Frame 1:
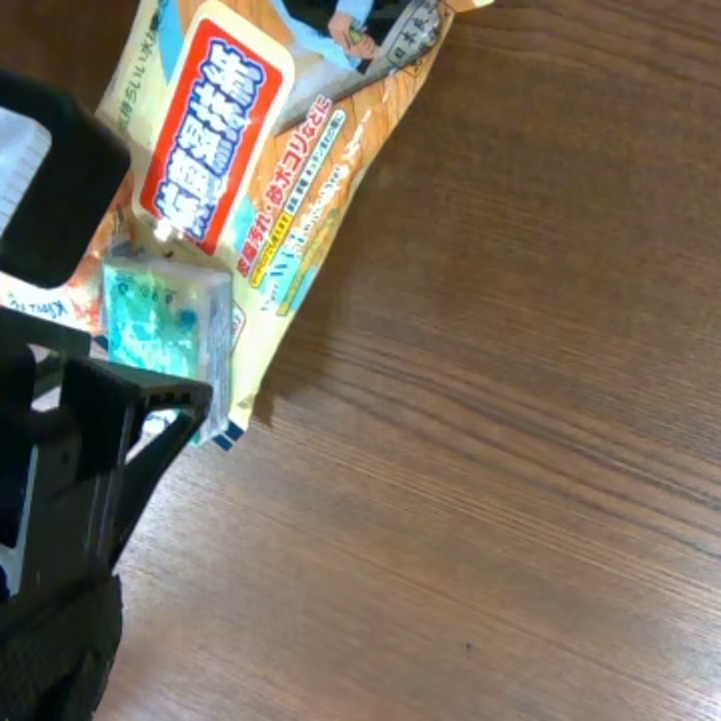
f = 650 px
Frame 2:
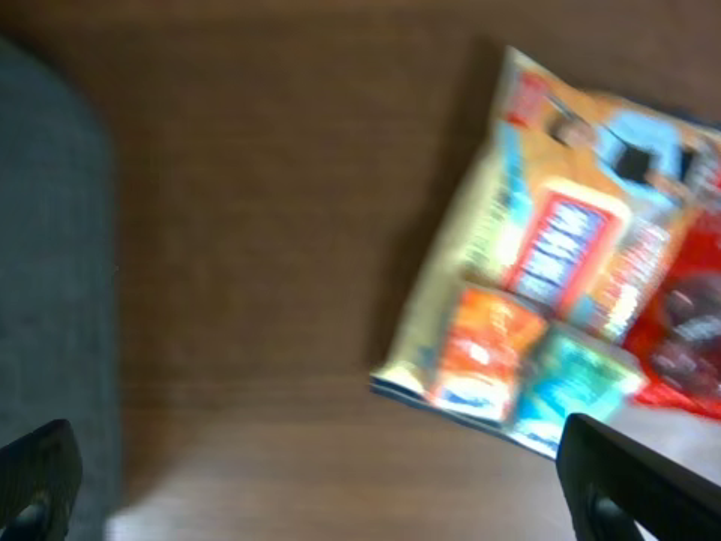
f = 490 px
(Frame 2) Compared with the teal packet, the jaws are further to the left in the image.
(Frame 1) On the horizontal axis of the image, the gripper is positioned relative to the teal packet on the right.
